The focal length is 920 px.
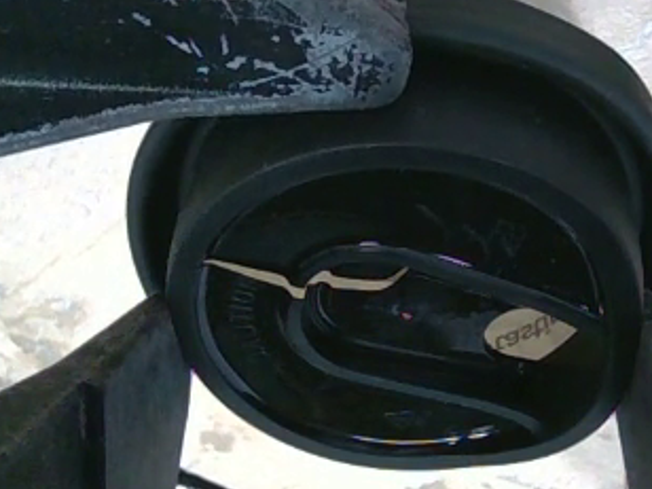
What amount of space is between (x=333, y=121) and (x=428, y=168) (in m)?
0.013

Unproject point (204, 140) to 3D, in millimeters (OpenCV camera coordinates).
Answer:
(-16, -14, 128)

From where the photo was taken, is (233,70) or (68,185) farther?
(68,185)

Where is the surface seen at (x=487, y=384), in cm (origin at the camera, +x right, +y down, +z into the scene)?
(2.5, 2.2, 14.2)

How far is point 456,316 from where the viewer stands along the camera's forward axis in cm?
13.6

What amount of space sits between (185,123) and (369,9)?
3.7 cm

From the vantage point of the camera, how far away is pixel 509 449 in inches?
5.79

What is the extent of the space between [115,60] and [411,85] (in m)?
0.036

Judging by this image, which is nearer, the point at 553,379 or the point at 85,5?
the point at 85,5

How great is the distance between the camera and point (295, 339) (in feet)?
0.456

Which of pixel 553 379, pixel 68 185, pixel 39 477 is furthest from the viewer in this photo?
pixel 68 185

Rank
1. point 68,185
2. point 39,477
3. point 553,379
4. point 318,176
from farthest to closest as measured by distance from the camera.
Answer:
point 68,185, point 553,379, point 318,176, point 39,477

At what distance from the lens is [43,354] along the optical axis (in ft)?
1.027

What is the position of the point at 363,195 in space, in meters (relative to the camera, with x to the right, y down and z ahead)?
(0.005, -0.007, 0.122)

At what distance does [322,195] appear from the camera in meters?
0.123

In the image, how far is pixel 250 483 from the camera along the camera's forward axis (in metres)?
0.349

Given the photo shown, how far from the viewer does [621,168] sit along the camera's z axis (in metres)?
0.122

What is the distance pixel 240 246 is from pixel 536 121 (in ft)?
0.143

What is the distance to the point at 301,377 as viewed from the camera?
0.145 metres

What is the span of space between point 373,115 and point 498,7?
22 millimetres

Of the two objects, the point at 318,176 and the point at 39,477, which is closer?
the point at 39,477

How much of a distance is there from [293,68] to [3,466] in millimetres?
51

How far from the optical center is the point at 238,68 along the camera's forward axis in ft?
0.341
